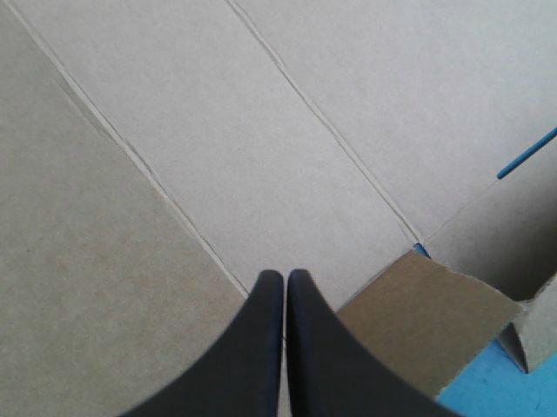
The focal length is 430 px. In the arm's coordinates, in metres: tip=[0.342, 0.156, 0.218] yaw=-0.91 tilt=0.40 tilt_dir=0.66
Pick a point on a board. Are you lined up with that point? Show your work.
Board: pixel (262, 130)
Spot straight below the gripper: (278, 250)
Gap right in the picture ~ -0.011 m
Gap up in the picture ~ 0.071 m
Picture right, in the arm's axes = (cos(yaw), sin(yaw)) = (cos(-0.91), sin(-0.91)) = (0.614, -0.790)
Picture up, in the arm's axes = (-sin(yaw), cos(yaw)) = (0.790, 0.614)
Move = gap right * picture right + gap up * picture up = -0.011 * (0.614, -0.790) + 0.071 * (0.790, 0.614) = (0.049, 0.052) m
Goal = tip + move = (0.342, 0.156) + (0.049, 0.052) = (0.391, 0.208) m
Length of the move = sqrt(0.049**2 + 0.052**2) = 0.071 m
Lined up (within 0.02 m)? 0.071 >= 0.02, so no
